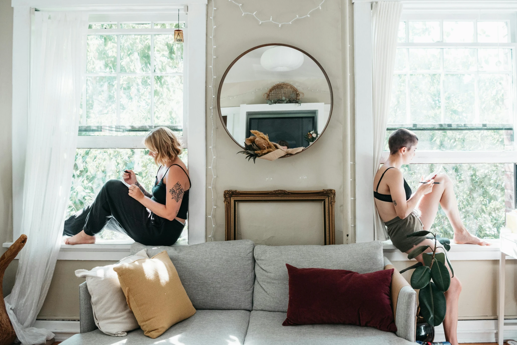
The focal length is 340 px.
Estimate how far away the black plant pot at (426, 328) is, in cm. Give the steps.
Edges: (422, 318), (422, 341)
Actual span: about 13.9 cm
Span in the image = 341 - 318 = 23 px
Depth = focal length * actual span / span in the image = 340 * 13.9 / 23 = 205.5 cm
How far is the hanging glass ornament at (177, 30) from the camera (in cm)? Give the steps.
Edges: (178, 9), (178, 43)
Actual span: about 25.2 cm
Span in the image = 43 - 9 = 34 px
Depth = focal length * actual span / span in the image = 340 * 25.2 / 34 = 252.0 cm
